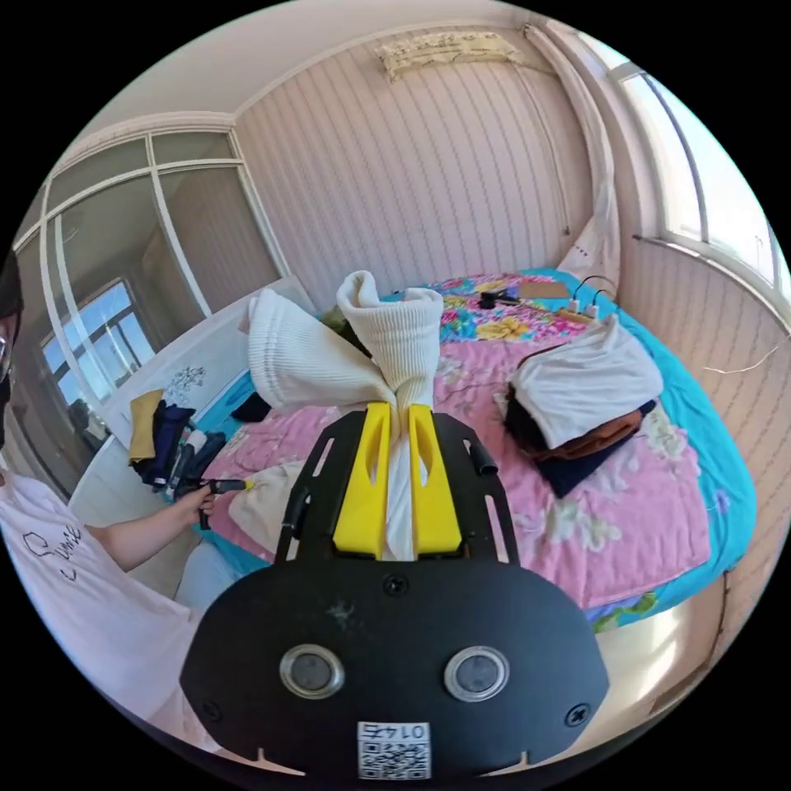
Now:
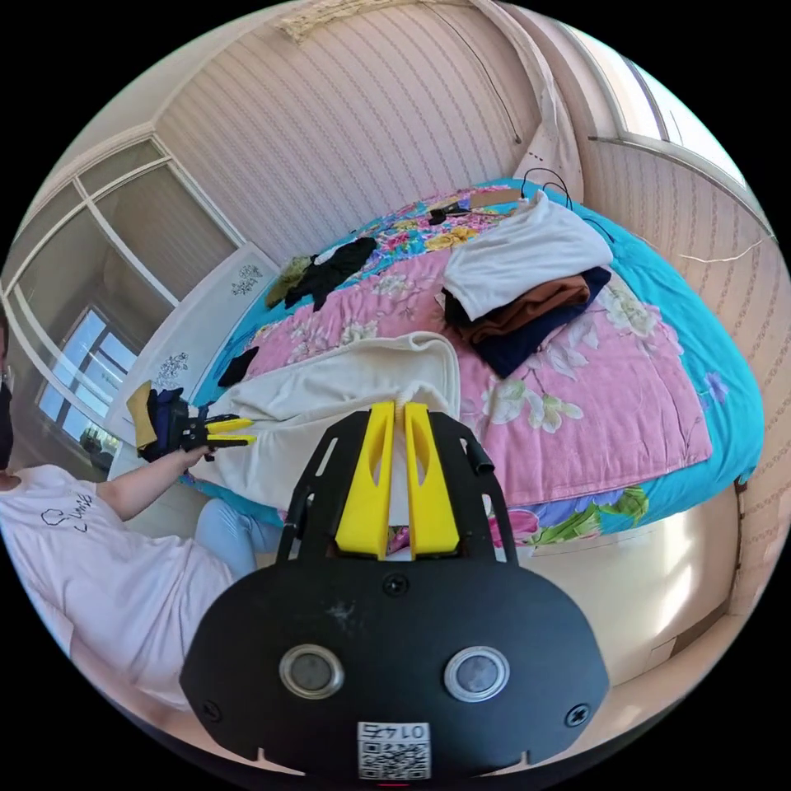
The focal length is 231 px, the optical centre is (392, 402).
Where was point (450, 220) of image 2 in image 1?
[500, 307]
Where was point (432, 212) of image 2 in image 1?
[482, 295]
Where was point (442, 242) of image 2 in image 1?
[494, 331]
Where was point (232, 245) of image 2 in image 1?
[276, 274]
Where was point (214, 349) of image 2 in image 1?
[234, 373]
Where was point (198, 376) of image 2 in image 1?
[212, 396]
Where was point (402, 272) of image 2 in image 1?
[456, 357]
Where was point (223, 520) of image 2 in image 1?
[221, 571]
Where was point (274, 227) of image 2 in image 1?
[321, 268]
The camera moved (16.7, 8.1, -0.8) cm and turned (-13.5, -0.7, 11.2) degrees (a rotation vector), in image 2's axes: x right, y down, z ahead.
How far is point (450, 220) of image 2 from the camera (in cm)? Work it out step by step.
Same point in image 1: (500, 307)
Lens distortion: too large to triangulate
Estimated depth ≈ 98.8 cm
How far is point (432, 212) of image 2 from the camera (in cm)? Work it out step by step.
Same point in image 1: (482, 295)
Lens distortion: too large to triangulate
Estimated depth ≈ 108.2 cm
